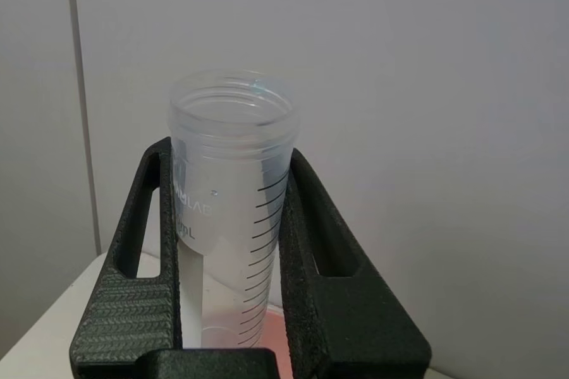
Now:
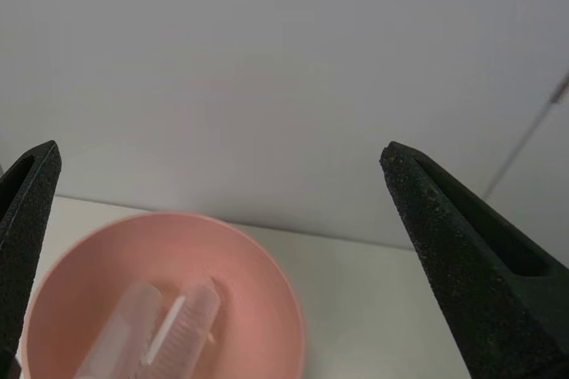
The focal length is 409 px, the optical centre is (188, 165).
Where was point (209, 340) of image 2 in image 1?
out of view
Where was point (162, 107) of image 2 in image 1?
hidden
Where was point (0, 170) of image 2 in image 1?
[98, 214]
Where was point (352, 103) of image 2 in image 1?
[537, 230]
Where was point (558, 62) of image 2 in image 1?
out of view
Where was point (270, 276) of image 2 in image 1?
out of view
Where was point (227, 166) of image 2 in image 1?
hidden
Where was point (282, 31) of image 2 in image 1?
[458, 129]
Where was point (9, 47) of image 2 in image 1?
[138, 98]
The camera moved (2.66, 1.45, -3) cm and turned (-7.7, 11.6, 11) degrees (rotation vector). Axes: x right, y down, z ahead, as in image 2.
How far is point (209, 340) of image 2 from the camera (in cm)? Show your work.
Same point in image 1: out of view, so can't triangulate
Depth ≈ 27.6 cm
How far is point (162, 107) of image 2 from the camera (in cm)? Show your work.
Same point in image 1: hidden, so can't triangulate
Depth ≈ 30.5 cm
